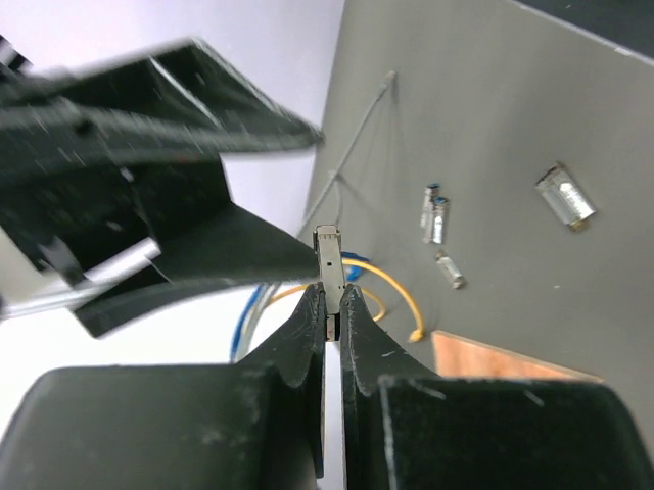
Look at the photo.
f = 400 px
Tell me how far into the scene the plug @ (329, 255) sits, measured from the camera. 0.158 m
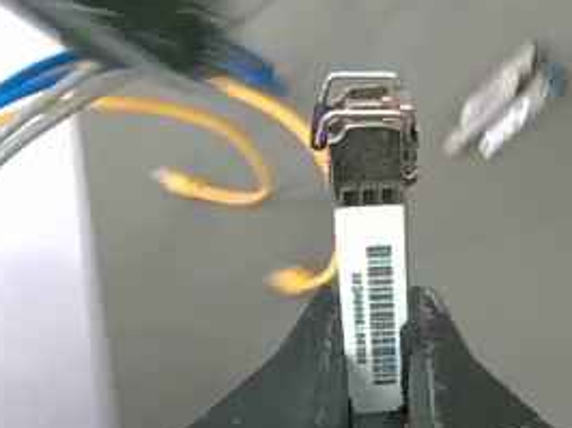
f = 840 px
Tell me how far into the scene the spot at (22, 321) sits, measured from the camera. 0.749 m
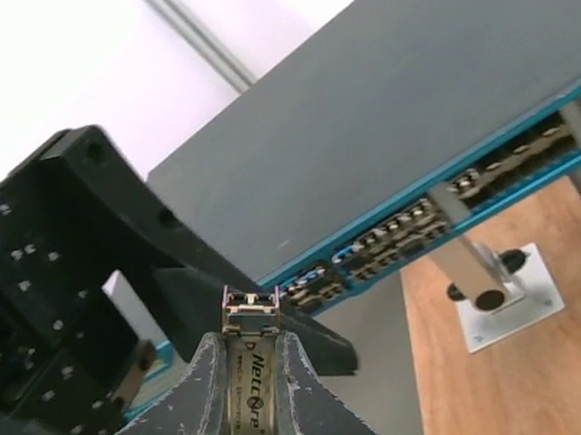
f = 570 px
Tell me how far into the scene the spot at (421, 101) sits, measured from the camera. 0.326 m
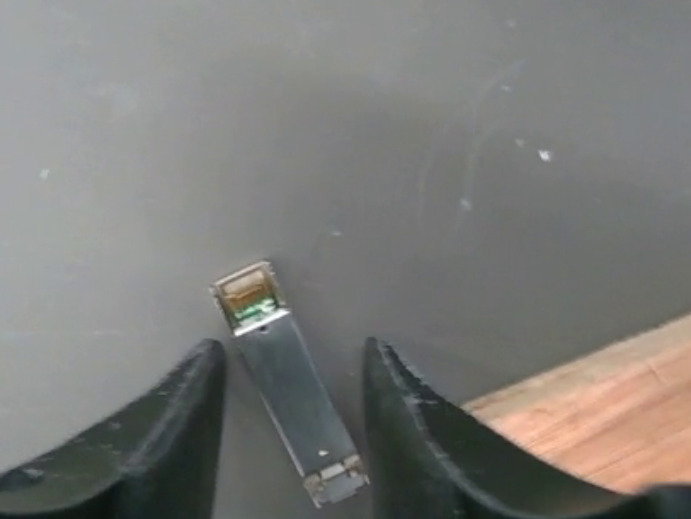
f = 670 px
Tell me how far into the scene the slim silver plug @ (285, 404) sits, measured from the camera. 0.153 m
